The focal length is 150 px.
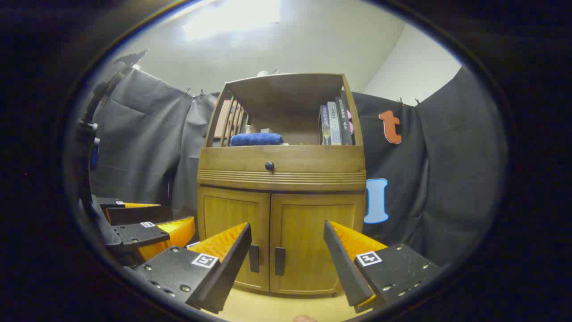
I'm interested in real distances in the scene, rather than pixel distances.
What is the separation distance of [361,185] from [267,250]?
36.6cm

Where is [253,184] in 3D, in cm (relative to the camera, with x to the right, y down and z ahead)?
(-10.2, 6.8, 41.9)

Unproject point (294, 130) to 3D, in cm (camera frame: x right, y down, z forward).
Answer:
(4.4, -24.4, 88.9)

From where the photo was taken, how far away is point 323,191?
400mm

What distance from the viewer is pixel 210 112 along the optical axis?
106.8cm

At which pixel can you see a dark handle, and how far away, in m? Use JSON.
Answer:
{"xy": [280, 261], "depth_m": 0.347}

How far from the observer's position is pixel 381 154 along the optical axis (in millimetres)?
907

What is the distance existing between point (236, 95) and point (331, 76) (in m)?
0.547

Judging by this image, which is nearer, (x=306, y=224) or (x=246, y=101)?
(x=306, y=224)

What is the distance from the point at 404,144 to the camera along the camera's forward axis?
0.904 metres

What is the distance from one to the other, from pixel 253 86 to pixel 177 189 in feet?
2.720

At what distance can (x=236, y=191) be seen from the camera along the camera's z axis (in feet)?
1.409

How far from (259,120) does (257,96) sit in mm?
213

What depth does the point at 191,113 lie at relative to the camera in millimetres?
956

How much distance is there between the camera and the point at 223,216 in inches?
16.40

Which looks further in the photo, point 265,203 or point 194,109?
point 194,109

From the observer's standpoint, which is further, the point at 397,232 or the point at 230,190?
the point at 397,232

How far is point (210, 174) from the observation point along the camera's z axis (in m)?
0.444
